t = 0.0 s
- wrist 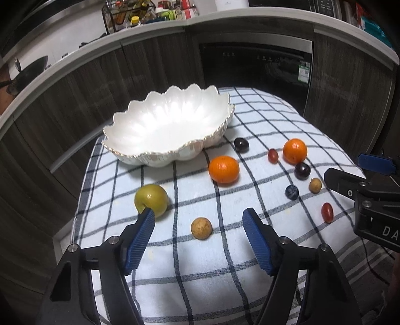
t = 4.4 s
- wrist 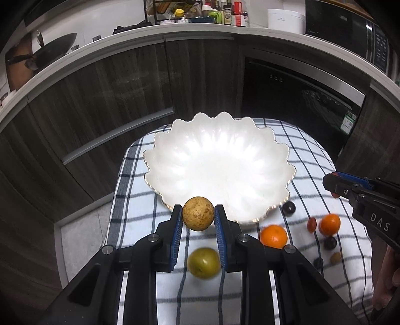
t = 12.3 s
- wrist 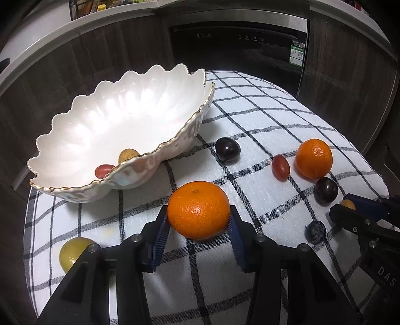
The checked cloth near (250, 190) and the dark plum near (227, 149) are 0.047 m apart.
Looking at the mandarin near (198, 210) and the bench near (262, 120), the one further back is the bench.
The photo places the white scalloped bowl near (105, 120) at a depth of 0.247 m.
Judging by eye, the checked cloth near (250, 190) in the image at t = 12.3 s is 0.144 m from the camera.
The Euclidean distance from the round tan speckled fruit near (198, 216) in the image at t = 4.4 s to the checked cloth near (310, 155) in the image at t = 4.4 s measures 0.400 m.
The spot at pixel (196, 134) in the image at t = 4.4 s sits 0.368 m from the camera.
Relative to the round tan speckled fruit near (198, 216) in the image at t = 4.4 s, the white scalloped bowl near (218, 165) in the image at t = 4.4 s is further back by 0.232 m.
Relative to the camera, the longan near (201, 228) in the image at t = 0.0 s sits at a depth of 0.172 m.
